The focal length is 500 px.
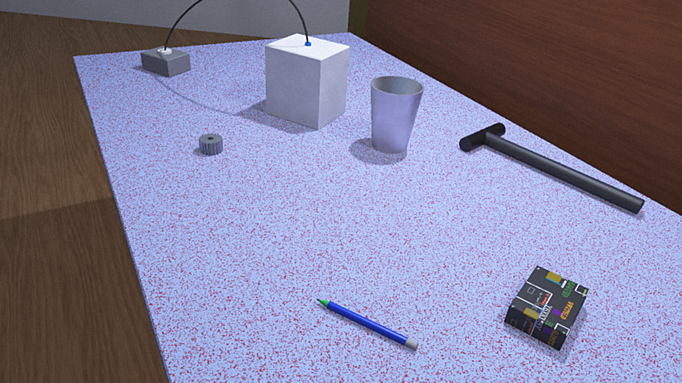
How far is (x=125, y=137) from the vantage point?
2.774 feet

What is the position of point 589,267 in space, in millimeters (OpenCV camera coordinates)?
(319, 97, 637)

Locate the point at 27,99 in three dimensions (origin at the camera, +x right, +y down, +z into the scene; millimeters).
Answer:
(-1515, -442, 2389)

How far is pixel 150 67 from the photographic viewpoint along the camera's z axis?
43.36 inches

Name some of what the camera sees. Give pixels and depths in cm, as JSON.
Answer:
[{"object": "box", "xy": [546, 307], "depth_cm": 53.5}, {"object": "hammer", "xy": [549, 166], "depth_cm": 81.7}, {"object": "pen", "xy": [370, 324], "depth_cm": 52.1}, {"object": "gear", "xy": [211, 144], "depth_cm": 80.2}]

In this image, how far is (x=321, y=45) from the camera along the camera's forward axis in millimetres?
909

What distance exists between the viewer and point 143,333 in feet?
4.169

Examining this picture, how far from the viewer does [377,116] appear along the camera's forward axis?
2.714 ft

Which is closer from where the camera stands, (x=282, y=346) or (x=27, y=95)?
(x=282, y=346)

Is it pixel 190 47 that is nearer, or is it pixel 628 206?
pixel 628 206

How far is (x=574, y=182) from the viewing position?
0.793 metres

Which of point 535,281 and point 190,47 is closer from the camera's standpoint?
point 535,281

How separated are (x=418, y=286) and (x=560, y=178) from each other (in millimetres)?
374

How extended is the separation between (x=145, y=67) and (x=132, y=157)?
0.402 m

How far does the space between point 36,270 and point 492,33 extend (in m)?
1.388

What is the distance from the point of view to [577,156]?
96.4 centimetres

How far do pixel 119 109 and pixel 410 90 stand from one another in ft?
1.787

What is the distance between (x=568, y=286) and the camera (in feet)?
1.855
